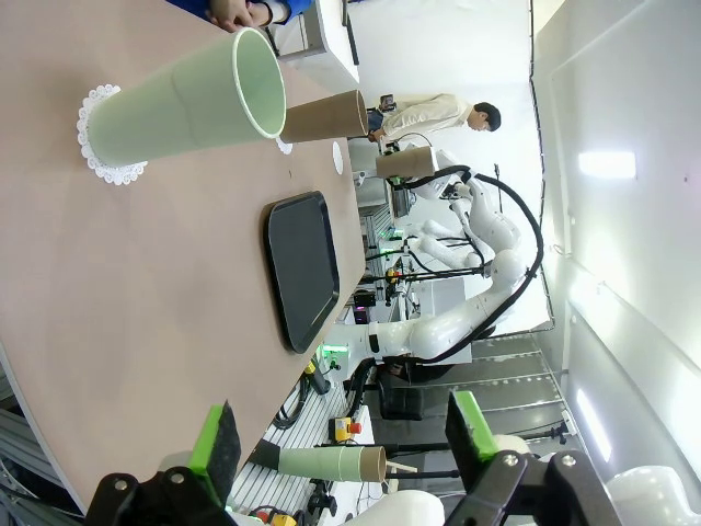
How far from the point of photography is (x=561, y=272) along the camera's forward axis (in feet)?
13.116

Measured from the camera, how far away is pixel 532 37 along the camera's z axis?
270.2cm

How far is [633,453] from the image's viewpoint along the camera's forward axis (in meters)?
2.330

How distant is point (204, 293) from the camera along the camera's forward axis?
445 millimetres

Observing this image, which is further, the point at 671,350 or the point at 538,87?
the point at 538,87

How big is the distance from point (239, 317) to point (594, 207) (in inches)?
135.01

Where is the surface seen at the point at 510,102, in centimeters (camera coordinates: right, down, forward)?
(144.9, -145.3, 311.2)

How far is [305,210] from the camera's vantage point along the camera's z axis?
0.796 metres

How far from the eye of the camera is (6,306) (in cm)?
19.7

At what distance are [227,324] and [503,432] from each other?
397.8 cm

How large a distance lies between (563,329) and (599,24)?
10.898 feet

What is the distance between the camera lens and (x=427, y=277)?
279.8 centimetres

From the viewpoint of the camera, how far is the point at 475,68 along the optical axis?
2923mm

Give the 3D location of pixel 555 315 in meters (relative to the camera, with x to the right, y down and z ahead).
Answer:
(2.424, 0.564, 4.167)

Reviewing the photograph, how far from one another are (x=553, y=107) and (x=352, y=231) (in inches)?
123.02

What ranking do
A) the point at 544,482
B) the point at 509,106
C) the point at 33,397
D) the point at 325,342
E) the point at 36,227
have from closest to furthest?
the point at 544,482, the point at 33,397, the point at 36,227, the point at 325,342, the point at 509,106

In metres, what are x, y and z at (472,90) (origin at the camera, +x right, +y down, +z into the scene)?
(1.068, -1.503, 3.052)

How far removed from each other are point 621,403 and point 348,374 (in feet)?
9.200

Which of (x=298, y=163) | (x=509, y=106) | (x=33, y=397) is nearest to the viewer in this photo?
(x=33, y=397)

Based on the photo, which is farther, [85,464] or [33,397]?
[85,464]

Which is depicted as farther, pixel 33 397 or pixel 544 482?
pixel 33 397

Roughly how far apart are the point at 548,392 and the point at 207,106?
478.2 cm

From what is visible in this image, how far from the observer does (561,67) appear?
296.0 cm
